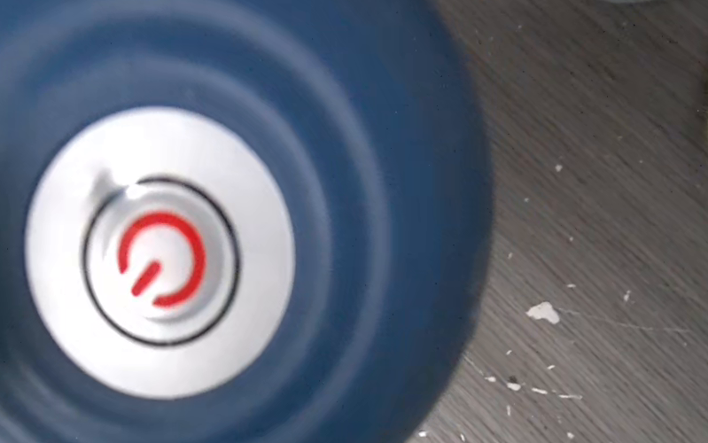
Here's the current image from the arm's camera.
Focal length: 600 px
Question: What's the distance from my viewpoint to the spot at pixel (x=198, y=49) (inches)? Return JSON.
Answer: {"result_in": 2.6}

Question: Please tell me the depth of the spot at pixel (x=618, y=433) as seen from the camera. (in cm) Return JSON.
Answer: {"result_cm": 23.7}

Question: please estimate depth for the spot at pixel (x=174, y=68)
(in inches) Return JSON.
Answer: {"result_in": 2.6}

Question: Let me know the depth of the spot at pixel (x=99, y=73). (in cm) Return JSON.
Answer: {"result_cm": 6.4}

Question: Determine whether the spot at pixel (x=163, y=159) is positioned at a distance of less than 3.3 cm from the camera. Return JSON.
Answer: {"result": false}

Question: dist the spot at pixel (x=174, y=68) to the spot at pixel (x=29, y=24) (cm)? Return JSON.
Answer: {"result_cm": 1.6}

